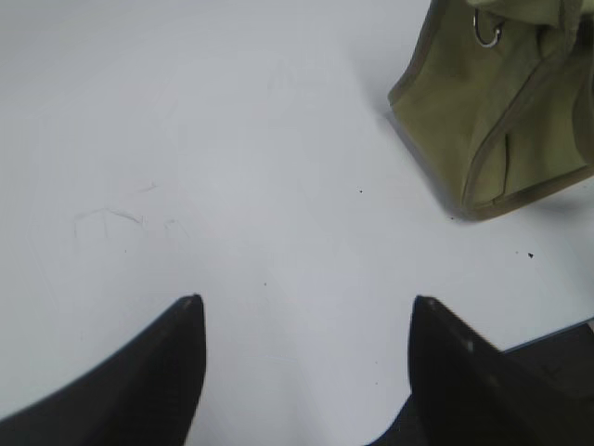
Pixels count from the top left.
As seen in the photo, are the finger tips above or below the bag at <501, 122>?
below
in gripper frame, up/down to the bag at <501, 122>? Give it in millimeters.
13 up
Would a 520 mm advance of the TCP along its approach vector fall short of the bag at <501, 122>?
nope
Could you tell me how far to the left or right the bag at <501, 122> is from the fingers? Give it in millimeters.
141 to the right
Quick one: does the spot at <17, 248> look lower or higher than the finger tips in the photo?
higher
